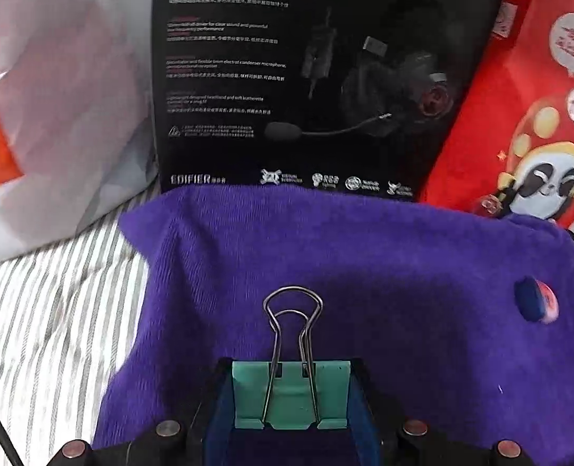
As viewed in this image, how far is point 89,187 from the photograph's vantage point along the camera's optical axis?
7.05 inches

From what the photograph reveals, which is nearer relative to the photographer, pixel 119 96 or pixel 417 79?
pixel 119 96

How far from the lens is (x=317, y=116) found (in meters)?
0.20

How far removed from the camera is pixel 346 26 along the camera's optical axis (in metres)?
0.16

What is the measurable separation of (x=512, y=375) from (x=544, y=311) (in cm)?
6.4

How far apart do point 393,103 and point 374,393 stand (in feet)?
0.60

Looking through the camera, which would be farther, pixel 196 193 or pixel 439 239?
pixel 439 239

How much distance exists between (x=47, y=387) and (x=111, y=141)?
15.0cm

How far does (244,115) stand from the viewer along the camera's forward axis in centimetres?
19.5

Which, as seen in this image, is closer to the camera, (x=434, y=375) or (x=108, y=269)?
(x=434, y=375)

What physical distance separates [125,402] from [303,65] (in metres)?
0.19

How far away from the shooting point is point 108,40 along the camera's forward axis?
5.14 inches

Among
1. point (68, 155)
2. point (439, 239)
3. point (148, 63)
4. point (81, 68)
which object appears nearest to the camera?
point (81, 68)

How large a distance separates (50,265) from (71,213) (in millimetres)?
39

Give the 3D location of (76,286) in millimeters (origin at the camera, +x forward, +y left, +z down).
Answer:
(170, 132, 28)

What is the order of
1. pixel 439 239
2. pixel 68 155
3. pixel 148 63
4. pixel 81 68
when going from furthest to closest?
1. pixel 439 239
2. pixel 148 63
3. pixel 68 155
4. pixel 81 68

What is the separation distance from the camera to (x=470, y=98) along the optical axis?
0.629ft

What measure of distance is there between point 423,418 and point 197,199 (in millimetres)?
172

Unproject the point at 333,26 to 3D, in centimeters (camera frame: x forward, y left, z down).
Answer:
(15.8, -2.6, -12.1)

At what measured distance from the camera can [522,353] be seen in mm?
172

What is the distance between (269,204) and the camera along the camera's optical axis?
18.7 centimetres

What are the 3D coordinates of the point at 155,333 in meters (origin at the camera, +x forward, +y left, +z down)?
(0.120, 0.054, 0.039)

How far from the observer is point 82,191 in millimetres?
175
